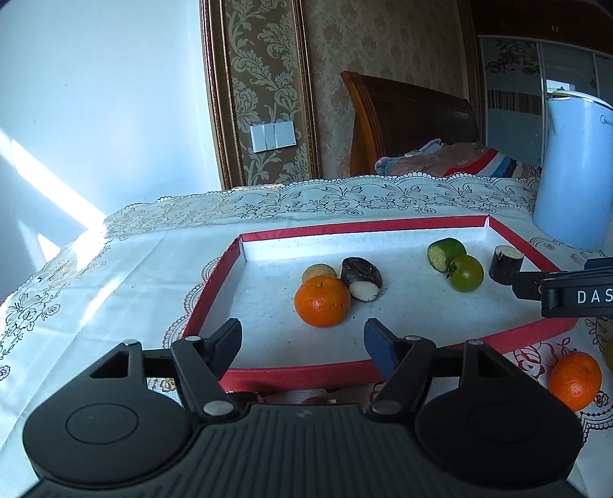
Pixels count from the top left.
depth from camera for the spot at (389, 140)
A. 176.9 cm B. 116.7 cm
B.
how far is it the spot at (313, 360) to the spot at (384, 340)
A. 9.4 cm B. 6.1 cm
A.
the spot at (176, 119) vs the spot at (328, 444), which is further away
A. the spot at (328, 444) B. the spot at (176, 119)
B.
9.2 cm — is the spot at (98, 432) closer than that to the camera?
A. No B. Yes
B.
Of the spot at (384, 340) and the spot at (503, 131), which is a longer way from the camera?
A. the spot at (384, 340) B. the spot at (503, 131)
B.
